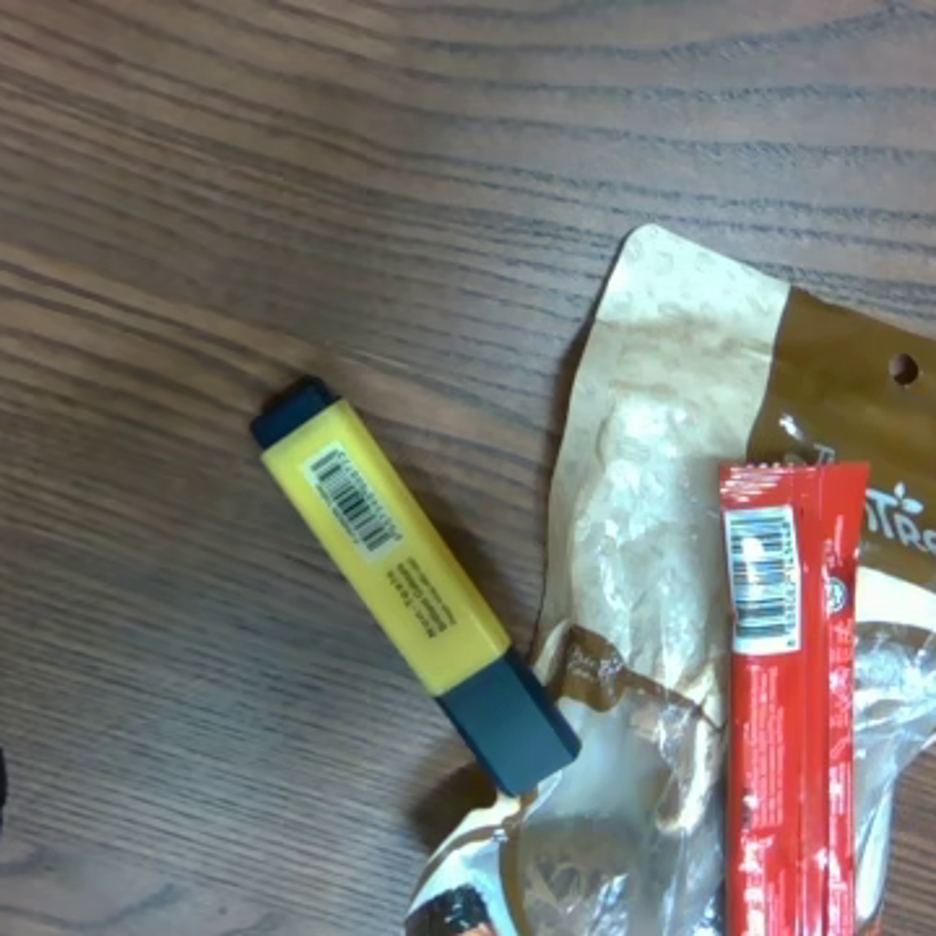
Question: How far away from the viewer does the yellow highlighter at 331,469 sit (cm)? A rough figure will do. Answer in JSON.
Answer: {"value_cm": 20}

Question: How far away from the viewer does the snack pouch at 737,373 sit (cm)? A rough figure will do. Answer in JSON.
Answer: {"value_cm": 20}

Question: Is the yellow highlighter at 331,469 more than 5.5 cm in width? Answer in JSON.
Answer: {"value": false}

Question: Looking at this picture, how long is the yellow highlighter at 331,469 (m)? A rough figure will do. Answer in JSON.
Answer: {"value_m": 0.12}

